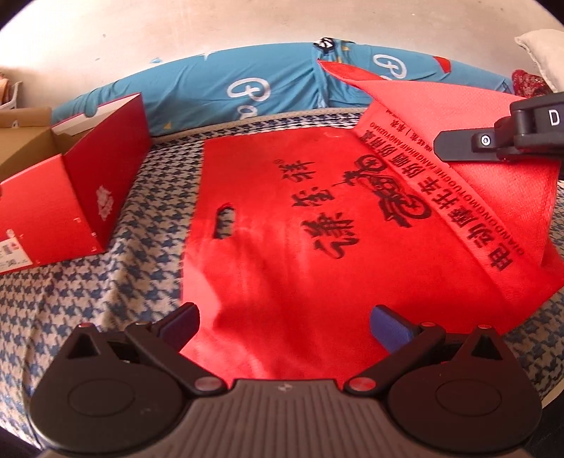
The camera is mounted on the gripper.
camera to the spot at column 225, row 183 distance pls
30.3 centimeters
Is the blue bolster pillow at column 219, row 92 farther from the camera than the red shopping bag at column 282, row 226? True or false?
True
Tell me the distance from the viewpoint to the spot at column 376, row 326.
12.8 centimeters
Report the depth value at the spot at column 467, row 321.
14.6 centimeters
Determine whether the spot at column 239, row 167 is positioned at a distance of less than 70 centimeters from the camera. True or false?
True
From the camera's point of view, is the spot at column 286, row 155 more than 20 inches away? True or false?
False
